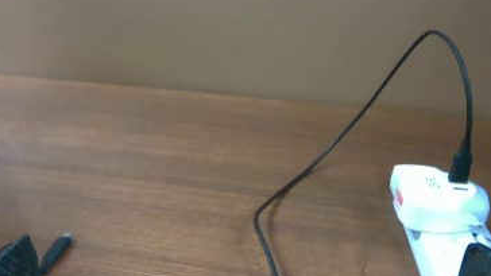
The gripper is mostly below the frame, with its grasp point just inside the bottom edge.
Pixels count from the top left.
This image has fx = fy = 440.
Tell me the sideways distance I'd have to cover to line up with the adapter seen at column 440, row 198.
A. right 14.9 centimetres
B. left 14.9 centimetres
A
Depth to the adapter seen at column 440, row 198, please.
A. 34.1 centimetres
B. 23.2 centimetres
A
